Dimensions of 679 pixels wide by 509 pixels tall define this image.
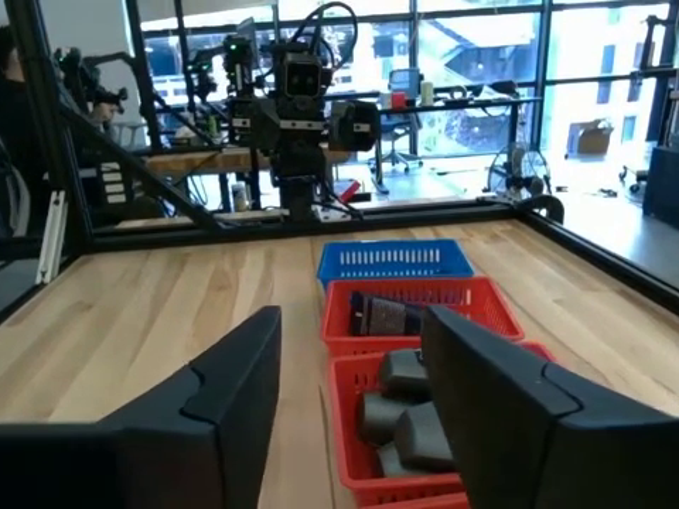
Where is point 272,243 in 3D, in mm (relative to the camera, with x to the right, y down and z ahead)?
(-108, -17, 732)

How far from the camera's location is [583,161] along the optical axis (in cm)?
395.4

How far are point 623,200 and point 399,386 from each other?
3944mm

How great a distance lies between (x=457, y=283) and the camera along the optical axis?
0.439 m

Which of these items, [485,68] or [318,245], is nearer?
[318,245]

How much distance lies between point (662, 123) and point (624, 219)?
993mm

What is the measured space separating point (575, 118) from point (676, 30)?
2.814ft

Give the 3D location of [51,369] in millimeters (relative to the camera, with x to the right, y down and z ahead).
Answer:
(-275, 110, 425)

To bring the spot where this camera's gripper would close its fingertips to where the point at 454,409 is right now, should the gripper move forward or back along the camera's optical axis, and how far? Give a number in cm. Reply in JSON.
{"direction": "back", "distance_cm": 2.0}

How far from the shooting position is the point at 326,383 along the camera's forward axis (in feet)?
1.289

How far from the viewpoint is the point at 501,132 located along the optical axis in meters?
3.962

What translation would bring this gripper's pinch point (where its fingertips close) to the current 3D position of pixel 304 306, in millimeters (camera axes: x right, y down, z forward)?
(-46, 40, 418)

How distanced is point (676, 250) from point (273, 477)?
306.7 centimetres

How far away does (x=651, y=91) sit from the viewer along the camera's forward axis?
3667 mm

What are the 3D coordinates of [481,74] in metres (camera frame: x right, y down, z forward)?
(1.179, -1.504, 3.895)

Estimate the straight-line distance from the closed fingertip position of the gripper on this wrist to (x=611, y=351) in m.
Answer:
0.394

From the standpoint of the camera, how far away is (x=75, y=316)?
530 mm

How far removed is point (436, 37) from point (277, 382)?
4185mm

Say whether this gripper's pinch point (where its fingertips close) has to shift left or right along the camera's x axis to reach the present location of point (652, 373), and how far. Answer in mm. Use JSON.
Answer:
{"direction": "right", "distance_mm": 249}

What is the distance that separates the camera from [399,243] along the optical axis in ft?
1.803

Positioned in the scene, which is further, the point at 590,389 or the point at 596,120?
the point at 596,120

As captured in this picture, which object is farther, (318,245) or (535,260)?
(318,245)

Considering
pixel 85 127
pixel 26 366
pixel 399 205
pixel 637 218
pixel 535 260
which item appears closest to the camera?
pixel 26 366

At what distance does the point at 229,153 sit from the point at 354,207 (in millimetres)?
1014

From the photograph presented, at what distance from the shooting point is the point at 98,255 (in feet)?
2.380

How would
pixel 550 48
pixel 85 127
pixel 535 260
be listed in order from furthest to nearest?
1. pixel 550 48
2. pixel 85 127
3. pixel 535 260

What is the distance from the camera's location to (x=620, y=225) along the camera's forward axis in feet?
10.184
